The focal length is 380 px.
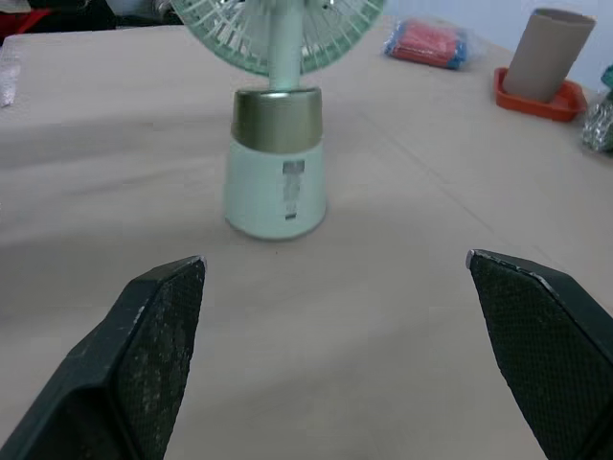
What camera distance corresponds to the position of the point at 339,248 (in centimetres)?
27.0

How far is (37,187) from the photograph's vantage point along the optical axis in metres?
0.291

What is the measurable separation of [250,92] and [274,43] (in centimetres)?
3.2

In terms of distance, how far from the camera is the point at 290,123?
23.7 cm

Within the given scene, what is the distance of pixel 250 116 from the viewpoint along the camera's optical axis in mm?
237

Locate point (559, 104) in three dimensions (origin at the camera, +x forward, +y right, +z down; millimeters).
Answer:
(491, 343, -170)

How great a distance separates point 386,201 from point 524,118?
0.289m

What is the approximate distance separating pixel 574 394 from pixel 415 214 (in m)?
0.253

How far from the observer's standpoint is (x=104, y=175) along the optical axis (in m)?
0.309

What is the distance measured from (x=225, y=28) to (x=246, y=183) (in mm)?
98

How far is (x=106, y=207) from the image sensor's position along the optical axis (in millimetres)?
282

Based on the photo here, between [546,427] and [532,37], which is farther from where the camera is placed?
[532,37]

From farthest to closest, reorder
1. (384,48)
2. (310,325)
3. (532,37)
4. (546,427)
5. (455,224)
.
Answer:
(384,48), (532,37), (455,224), (310,325), (546,427)

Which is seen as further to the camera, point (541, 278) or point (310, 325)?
point (310, 325)

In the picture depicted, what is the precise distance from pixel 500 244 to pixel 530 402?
9.46 inches

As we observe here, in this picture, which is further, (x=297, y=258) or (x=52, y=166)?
(x=52, y=166)

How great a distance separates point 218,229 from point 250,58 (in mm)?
119

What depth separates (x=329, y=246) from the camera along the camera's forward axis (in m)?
0.270

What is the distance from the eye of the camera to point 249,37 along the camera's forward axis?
0.765 ft

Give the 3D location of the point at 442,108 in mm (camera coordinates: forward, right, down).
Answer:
(465, 173, -154)

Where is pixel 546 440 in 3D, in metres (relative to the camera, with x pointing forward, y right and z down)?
(0.070, 0.046, 0.040)

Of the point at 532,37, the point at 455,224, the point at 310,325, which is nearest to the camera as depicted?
the point at 310,325

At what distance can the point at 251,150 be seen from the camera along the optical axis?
0.812 ft
